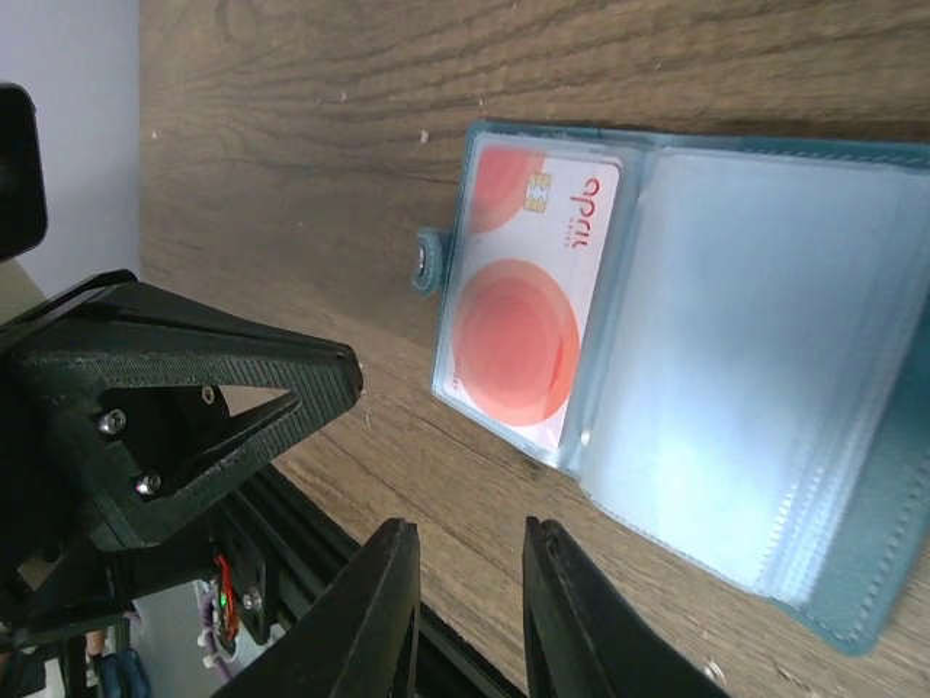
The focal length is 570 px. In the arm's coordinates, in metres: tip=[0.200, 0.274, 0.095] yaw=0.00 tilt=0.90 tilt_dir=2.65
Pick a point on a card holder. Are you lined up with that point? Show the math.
Card holder: at (715, 359)
Where the gripper would land if it went straight down: (676, 477)
Error right in the picture ≈ 0.008 m
Error up in the picture ≈ 0.029 m
Picture right, in the arm's axes = (cos(yaw), sin(yaw)) = (cos(0.00), sin(0.00)) = (1.000, 0.000)
Picture up, in the arm's axes = (-sin(yaw), cos(yaw)) = (0.000, 1.000)
Move = error right · picture right + error up · picture up = 0.008 · (1.000, 0.000) + 0.029 · (0.000, 1.000) = (0.008, 0.029) m
New position = tip + move = (0.200, 0.274) + (0.008, 0.029) = (0.208, 0.303) m
Length of the move = √(0.008² + 0.029²) = 0.030 m
Lined up (within 0.02 m)? 0.030 ≥ 0.02, so no
